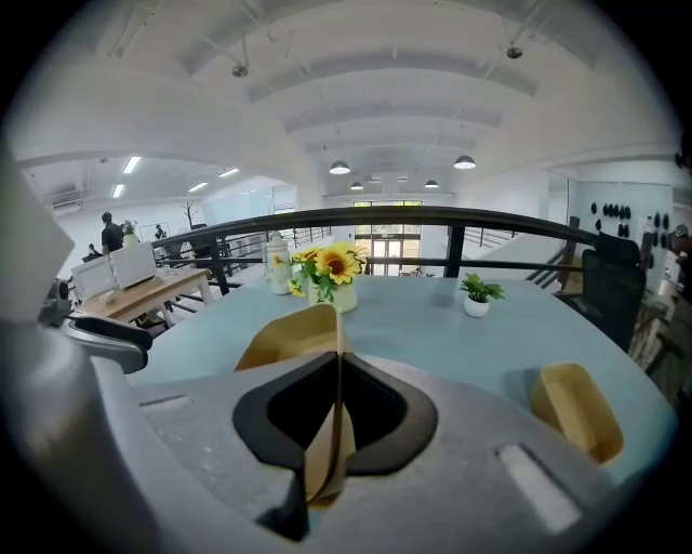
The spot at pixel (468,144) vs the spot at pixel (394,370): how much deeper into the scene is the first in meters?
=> 3.07 metres
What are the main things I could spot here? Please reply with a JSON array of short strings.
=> ["gripper", "tan containers", "table", "yellow flowers", "small potted plant", "bottle", "railing", "office chair", "ceiling lamps", "person"]
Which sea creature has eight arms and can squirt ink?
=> An octopus
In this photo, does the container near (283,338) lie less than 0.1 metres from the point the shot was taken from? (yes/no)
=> no
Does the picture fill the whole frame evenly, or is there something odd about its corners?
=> The corners are dark and the view is curved, as if taken through a fisheye lens.
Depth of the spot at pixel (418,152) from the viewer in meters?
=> 4.05 metres
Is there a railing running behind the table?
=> Yes, a dark one.
